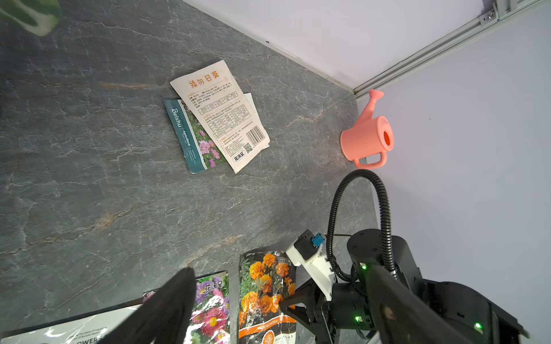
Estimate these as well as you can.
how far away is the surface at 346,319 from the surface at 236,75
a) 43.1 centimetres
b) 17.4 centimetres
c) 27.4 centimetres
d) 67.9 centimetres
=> a
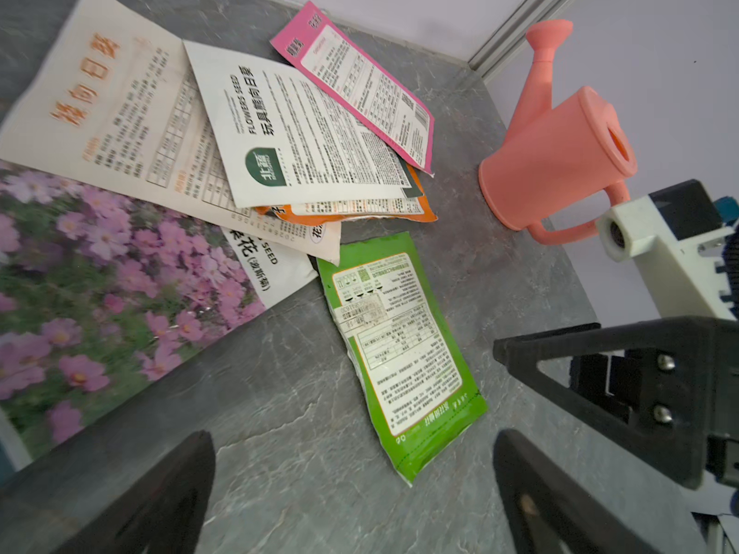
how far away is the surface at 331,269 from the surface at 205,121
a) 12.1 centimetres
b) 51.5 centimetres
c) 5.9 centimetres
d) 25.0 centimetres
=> a
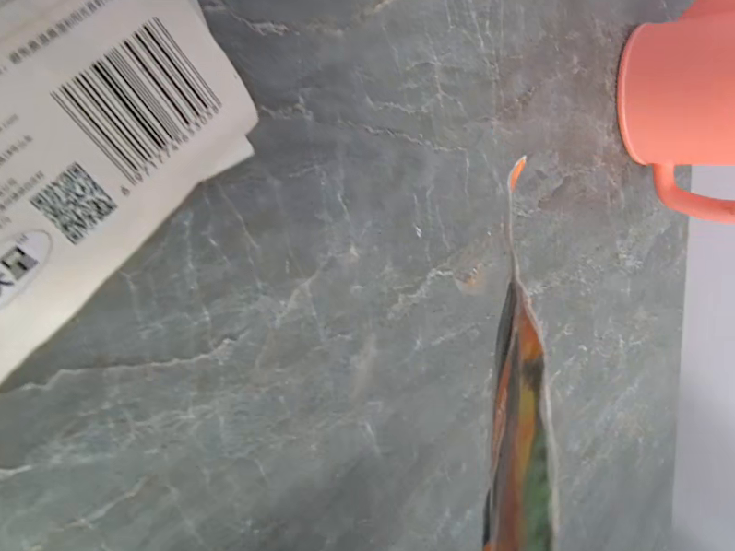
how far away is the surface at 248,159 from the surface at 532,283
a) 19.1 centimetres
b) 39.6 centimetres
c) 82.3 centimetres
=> a
